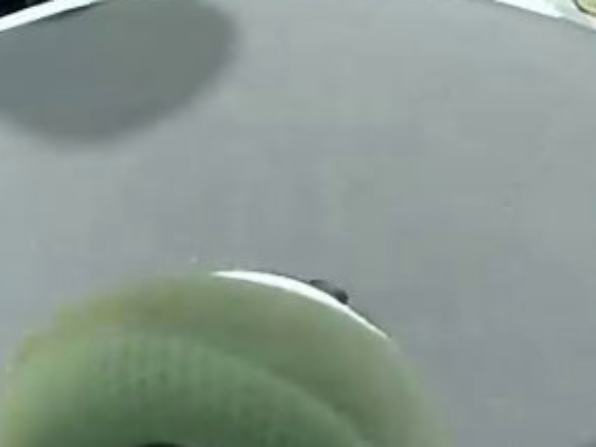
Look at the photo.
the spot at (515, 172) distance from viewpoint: 182 millimeters
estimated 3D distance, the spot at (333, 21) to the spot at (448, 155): 112 millimeters
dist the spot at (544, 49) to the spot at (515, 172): 118 millimeters
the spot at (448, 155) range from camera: 186 millimeters
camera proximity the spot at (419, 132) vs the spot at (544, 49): The spot at (419, 132)
